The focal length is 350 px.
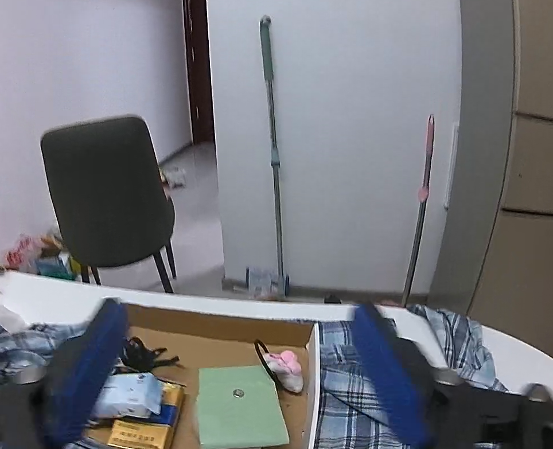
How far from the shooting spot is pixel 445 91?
1.127 m

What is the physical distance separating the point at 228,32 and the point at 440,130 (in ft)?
2.874

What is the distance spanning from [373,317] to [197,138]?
4280 millimetres

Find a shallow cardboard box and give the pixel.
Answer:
(309, 395)

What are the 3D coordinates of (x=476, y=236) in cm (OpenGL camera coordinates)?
(63.3, -4.3, -98.1)

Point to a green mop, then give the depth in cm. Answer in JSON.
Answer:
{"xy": [272, 148], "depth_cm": 133.3}

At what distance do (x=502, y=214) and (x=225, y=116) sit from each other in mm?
1040

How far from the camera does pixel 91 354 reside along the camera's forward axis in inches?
3.27

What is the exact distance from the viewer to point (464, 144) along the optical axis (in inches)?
43.59

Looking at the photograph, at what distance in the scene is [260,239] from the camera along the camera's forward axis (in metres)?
1.543

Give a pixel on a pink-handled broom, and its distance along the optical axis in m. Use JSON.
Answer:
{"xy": [423, 202], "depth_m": 0.991}

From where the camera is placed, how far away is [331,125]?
1.269 meters

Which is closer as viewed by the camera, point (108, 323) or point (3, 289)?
point (108, 323)

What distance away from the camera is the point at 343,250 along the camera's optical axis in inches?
58.75

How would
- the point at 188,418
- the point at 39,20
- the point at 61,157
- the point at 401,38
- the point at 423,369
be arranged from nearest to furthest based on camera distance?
the point at 423,369, the point at 188,418, the point at 61,157, the point at 401,38, the point at 39,20

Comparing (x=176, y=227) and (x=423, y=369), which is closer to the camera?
(x=423, y=369)

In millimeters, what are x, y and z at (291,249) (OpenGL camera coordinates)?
(64, -107, -1534)

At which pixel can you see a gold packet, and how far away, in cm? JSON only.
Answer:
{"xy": [143, 435], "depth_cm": 26.0}

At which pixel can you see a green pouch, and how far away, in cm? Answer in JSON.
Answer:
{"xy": [240, 406], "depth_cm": 27.2}

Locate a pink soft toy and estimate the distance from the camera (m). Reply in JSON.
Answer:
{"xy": [286, 366], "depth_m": 0.329}

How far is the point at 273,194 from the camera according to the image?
1434mm

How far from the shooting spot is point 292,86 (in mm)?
1231

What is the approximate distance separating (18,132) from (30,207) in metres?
0.482
